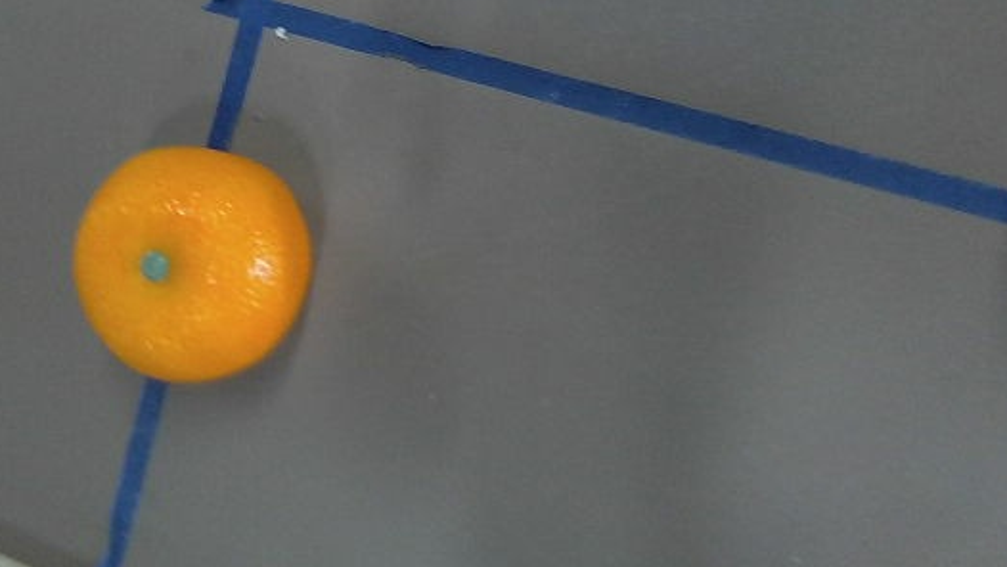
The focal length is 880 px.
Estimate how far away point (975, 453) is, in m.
0.268
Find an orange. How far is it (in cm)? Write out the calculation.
Position in the image: (192, 240)
Edges: (75, 264), (311, 264)
Span in the image = 311 − 75 = 236 px
Actual span ≈ 7.4 cm
Distance = focal length × actual span / span in the image = 880 × 7.4 / 236 = 27.6 cm
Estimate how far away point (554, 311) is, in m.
0.297
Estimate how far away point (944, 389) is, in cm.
27.0
